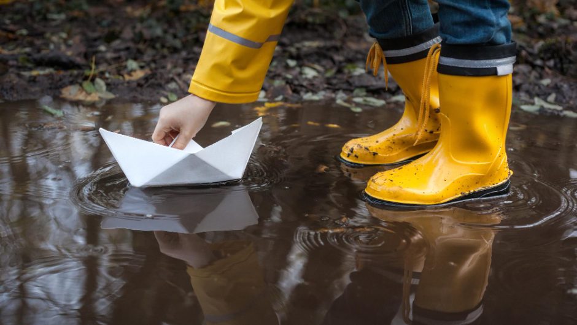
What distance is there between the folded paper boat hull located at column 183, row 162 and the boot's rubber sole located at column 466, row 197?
Straight line: 0.40m.
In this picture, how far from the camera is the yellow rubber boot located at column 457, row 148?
Somewhere near 1.24m.
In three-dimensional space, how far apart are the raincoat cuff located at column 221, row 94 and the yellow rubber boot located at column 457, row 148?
About 0.35m, straight-line.
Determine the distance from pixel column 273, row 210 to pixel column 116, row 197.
Somewhere around 0.22m.
